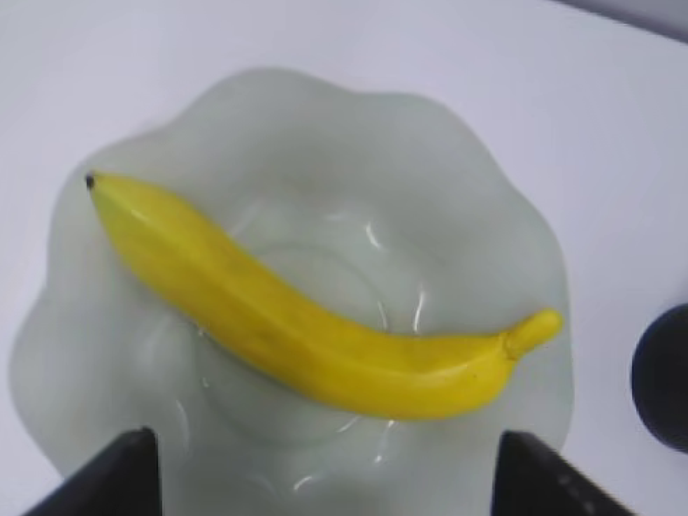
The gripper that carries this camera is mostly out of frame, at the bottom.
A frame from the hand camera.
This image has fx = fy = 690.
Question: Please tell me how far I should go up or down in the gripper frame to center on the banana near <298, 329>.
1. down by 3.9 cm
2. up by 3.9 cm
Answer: 1

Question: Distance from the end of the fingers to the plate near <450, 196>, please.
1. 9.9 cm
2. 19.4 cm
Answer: 2

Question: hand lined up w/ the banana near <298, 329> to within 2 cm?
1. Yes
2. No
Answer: 2

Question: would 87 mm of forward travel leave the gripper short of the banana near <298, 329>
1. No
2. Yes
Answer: 2

